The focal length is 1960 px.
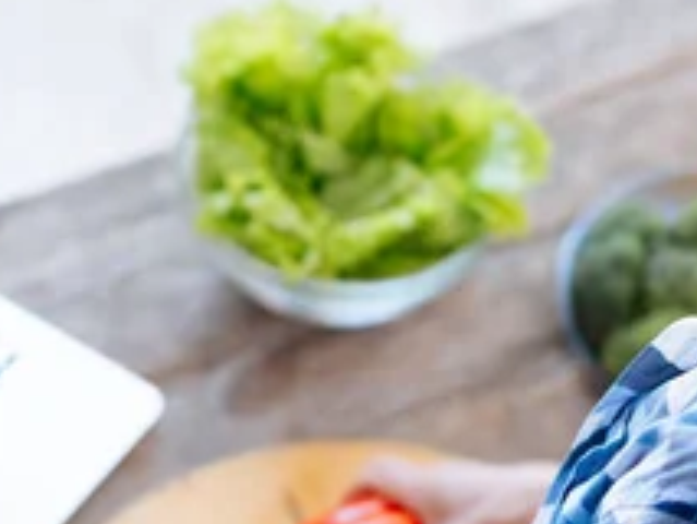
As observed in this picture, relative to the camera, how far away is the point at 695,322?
100cm

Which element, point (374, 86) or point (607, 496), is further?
point (374, 86)

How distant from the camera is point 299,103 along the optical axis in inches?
64.2

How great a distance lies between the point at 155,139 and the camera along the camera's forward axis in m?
2.87

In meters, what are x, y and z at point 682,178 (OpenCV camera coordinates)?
(0.29, -0.07, 1.69)

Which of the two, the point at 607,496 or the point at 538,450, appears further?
the point at 538,450

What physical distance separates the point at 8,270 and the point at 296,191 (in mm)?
246

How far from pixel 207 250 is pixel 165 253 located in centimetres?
9

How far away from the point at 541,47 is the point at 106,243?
453 millimetres

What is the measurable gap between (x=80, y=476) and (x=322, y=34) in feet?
1.39

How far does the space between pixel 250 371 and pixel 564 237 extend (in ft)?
0.96

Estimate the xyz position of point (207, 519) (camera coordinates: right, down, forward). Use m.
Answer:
(-0.11, 0.19, 1.48)

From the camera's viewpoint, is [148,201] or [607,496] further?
[148,201]

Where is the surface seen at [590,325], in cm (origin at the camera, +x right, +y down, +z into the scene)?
(20, 5, 157)

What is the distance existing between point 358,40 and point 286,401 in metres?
0.31

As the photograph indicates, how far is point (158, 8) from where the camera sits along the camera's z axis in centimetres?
305

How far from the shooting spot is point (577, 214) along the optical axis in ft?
5.51

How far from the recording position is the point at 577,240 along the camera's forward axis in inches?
63.6

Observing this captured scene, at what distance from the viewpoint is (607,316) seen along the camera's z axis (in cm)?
155

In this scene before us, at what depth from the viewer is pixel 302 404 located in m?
1.56

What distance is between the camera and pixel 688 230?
1.56m
